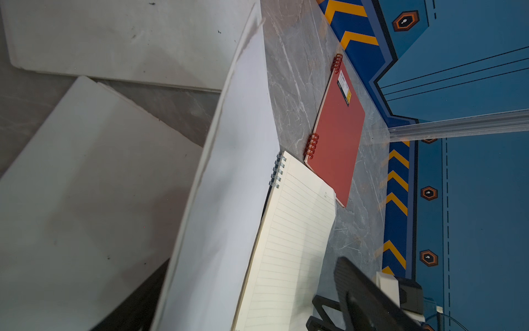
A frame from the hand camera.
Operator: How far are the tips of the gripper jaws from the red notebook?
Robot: 33 centimetres.
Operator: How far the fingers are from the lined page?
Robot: 22 centimetres.
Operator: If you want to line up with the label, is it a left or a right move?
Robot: Right.
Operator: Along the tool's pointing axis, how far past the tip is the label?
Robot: 38 centimetres.
